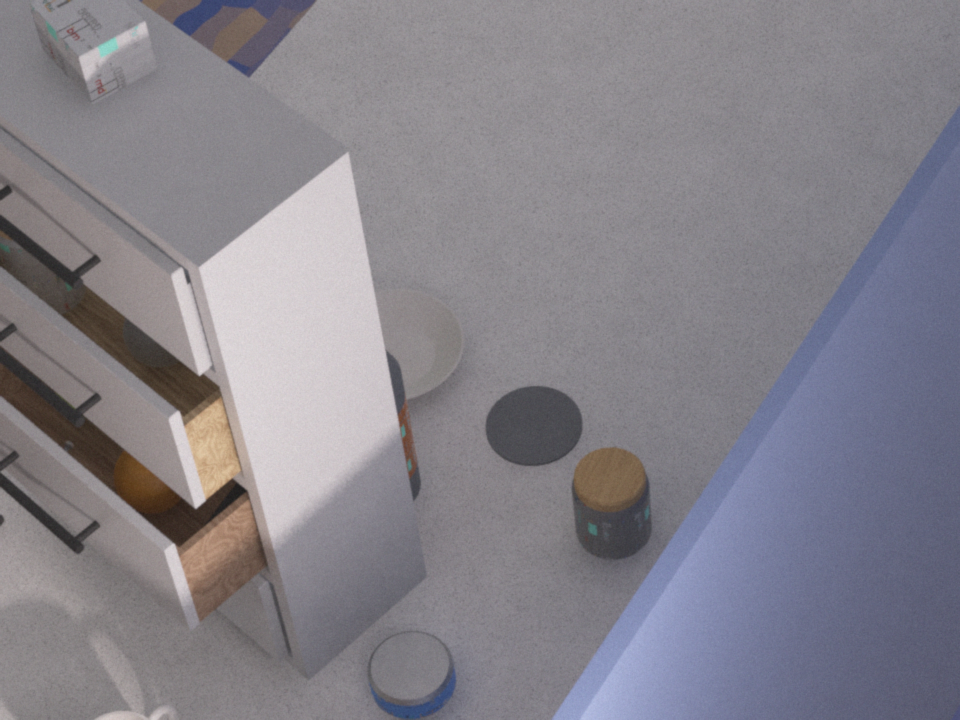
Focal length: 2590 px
What's the camera depth reading for the coaster at <534, 426>?

2.74 meters.

I want to know how far the jar at <611, 503> is from the camera.

2.55 meters.

How far into the scene is the point at <769, 477>, counting from the camera?

2.33 meters.

Hey, which is nearer the camera, the point at <69, 202> or the point at <875, 20>?

The point at <69, 202>.

Tell me the distance between the can at <411, 675> and the coaster at <534, 426>.

0.34 meters.

For this image, determine the depth of the can at <411, 675>.

2.53 meters.

